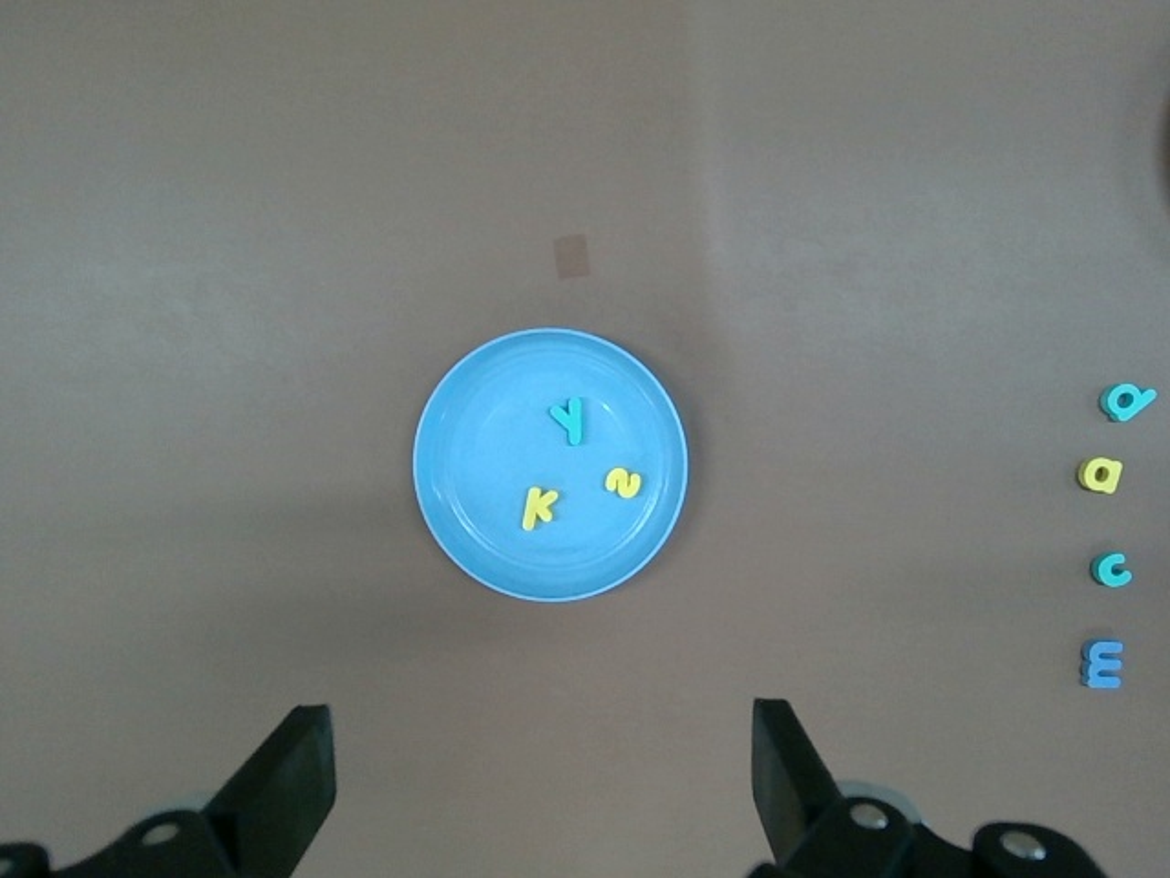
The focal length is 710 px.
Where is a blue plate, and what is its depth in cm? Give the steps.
Location: (542, 412)
Edges: (414, 465), (686, 465)
Size in pixels = 686 - 414 = 272 px
Actual size ≈ 19.7 cm
Distance = focal length · actual size / size in pixels = 710 · 19.7 / 272 = 51.4 cm
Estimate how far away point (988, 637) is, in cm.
53.5
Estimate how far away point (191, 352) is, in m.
0.535
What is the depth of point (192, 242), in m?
0.526
